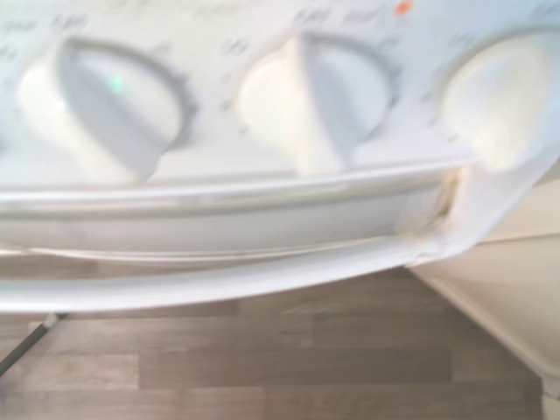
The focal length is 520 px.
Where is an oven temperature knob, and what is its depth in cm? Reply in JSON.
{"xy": [316, 96], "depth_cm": 15.4}
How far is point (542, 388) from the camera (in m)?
1.012
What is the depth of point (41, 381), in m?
1.011
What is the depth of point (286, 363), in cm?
101.6
